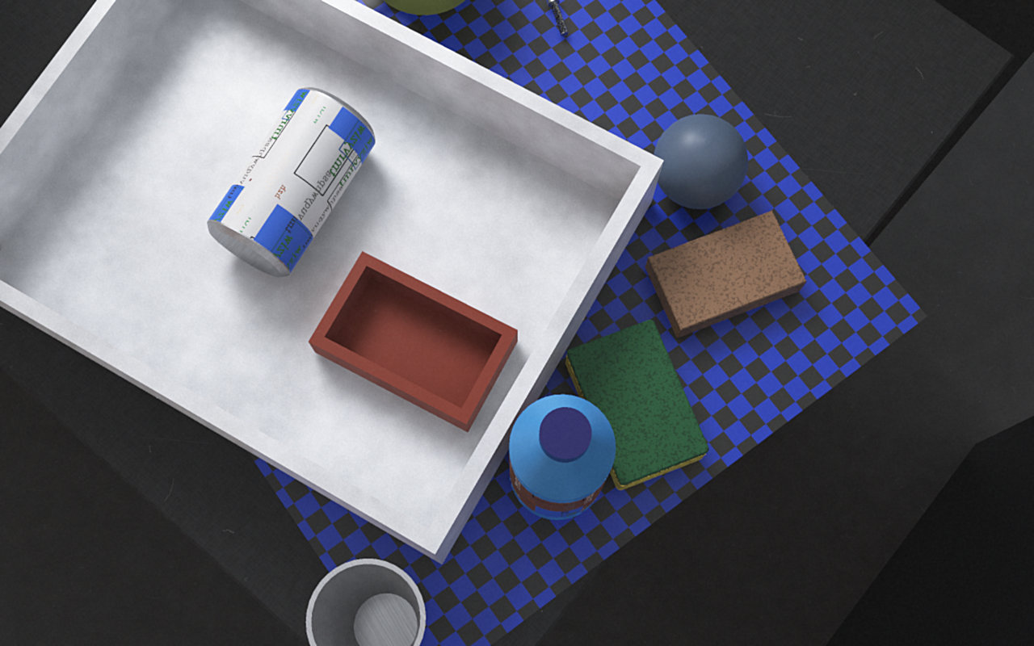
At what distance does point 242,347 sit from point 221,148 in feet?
0.504

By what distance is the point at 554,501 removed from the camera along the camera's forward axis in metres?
0.726

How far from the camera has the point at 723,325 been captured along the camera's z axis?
2.789 ft

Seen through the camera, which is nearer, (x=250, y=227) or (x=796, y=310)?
(x=250, y=227)

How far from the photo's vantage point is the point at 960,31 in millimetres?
915

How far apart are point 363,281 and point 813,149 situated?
13.60 inches

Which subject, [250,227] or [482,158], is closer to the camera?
[250,227]

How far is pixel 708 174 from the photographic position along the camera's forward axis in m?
0.818

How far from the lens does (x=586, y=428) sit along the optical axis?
68.2 centimetres

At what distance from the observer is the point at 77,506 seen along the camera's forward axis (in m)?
1.526

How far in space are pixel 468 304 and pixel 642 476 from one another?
0.174 metres

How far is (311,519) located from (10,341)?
0.252 m

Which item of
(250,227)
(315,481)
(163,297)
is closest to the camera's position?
(315,481)

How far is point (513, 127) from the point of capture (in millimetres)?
857

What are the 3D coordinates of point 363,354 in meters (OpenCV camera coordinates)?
(-0.108, 0.022, 0.837)

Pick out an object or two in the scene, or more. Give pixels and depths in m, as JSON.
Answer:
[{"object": "box", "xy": [725, 274], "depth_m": 0.837}, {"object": "ball", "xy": [701, 161], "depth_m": 0.816}]

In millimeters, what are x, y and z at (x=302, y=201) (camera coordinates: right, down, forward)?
(-145, -82, 811)

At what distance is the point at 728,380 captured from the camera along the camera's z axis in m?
0.839
